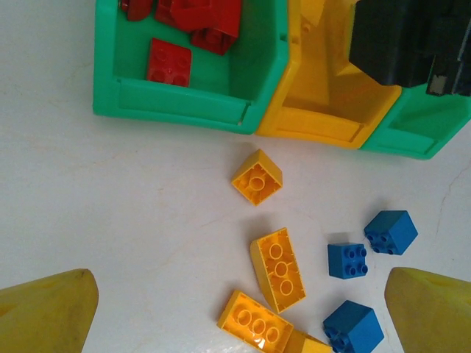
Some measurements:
**If pixel rows were numbered from the bottom of the photo upward, which of the yellow brick near x=274, y=259 or the red lego near x=169, y=59 would sit on a higher-numbered row?**
the red lego

**The arm must reach the yellow brick near x=274, y=259, starting from the red lego near x=169, y=59; which direction across the image is that, left or right?**
right

**Drawing a vertical divider line midway between the yellow brick near x=274, y=259 and the red lego near x=169, y=59, which side of it is the red lego near x=169, y=59 on, right or left?**
left

